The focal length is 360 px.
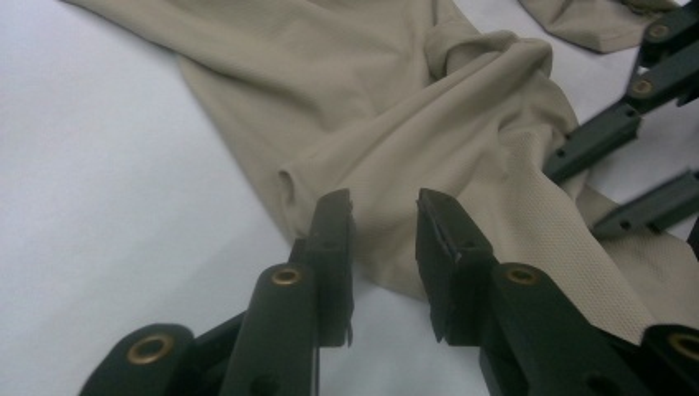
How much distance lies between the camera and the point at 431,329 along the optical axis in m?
0.13

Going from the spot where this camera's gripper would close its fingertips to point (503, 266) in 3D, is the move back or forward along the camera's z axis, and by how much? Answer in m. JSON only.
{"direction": "back", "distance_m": 0.041}

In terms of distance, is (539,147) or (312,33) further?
(312,33)

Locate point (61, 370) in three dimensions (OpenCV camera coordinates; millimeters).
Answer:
(-91, 54, 112)

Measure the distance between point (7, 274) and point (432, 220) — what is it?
0.15 metres

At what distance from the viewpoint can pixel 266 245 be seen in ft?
0.45

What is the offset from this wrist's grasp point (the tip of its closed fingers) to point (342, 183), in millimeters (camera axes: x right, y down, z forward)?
(-12, -13, 16)

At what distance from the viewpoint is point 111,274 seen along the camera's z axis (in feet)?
0.42

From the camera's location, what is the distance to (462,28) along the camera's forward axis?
18.8 cm

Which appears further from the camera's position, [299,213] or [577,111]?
[577,111]

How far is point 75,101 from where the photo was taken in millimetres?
165

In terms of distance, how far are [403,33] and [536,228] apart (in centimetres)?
13.6

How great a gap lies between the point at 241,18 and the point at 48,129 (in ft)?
0.35

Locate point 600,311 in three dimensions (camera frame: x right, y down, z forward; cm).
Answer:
(7.5, 3.4, 10.6)

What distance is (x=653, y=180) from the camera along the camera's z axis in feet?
0.56

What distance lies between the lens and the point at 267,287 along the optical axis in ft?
0.22

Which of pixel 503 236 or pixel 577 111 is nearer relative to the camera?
pixel 503 236

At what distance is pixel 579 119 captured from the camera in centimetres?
18.7

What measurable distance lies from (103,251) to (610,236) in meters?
0.19

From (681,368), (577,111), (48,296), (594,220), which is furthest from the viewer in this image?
(577,111)

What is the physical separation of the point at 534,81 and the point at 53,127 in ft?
0.74

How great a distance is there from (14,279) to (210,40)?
0.13m

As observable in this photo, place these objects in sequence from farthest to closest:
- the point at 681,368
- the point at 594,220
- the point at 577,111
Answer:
the point at 577,111
the point at 594,220
the point at 681,368

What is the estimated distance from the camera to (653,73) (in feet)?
0.47

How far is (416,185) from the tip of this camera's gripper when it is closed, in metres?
0.03

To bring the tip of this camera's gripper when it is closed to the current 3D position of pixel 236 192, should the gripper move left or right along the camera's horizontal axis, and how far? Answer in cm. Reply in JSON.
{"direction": "left", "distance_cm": 5.6}

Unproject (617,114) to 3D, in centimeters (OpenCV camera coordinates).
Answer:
(11.1, -3.5, 14.8)
